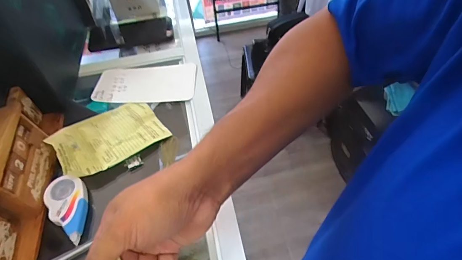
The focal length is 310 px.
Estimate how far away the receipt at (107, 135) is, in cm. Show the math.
Edge pixels: (58, 160), (160, 121)
Physical size ~ 15.4 cm
Apparent size = sqrt((160 - 58)**2 + (160 - 121)**2) = 109 px
Depth = focal length * physical size / apparent size = 310 * 15.4 / 109 = 43.8 cm
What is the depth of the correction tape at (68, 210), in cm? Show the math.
Edge pixels: (74, 176), (75, 245)
Physical size ~ 8.3 cm
Apparent size = sqrt((75 - 74)**2 + (245 - 176)**2) = 69 px
Depth = focal length * physical size / apparent size = 310 * 8.3 / 69 = 37.3 cm
